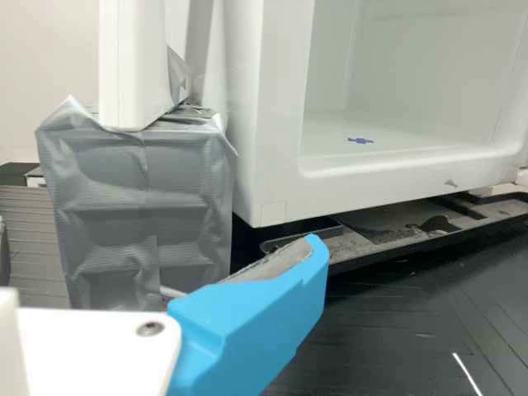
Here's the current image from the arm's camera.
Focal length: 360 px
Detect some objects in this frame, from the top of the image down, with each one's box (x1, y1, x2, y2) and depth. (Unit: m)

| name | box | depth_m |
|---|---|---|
| white open cabinet | [167, 0, 528, 227] | 0.529 |
| gray tape-wrapped block | [36, 97, 236, 310] | 0.189 |

